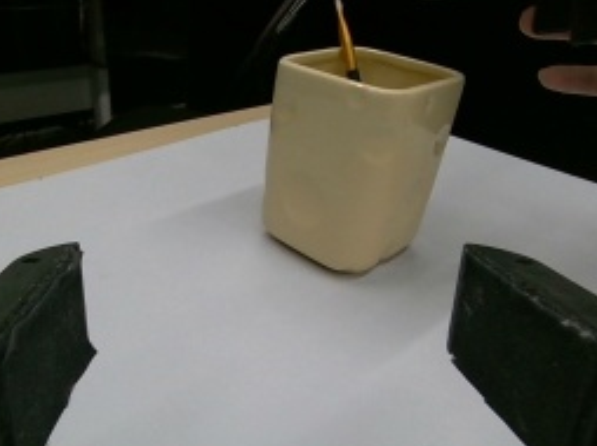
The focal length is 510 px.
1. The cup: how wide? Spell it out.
ninety-six millimetres
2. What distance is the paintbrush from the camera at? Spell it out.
three hundred six millimetres
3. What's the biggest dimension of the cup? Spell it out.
one hundred thirty-five millimetres
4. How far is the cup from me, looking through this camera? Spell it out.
two hundred forty-nine millimetres
